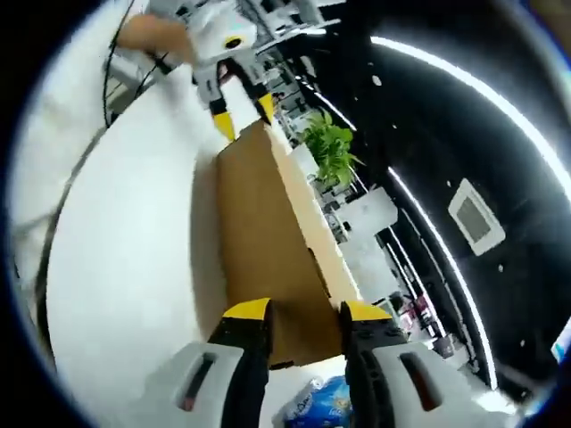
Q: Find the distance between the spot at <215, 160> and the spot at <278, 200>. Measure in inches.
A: My estimate is 6.3 in.
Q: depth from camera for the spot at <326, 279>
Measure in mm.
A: It's about 126 mm away.
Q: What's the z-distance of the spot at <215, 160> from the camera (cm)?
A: Maybe 25.7 cm.
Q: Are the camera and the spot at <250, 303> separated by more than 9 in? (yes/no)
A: No
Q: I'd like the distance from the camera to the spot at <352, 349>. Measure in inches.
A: Somewhere near 2.6 in.
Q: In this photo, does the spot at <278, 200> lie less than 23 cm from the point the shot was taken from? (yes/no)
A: Yes
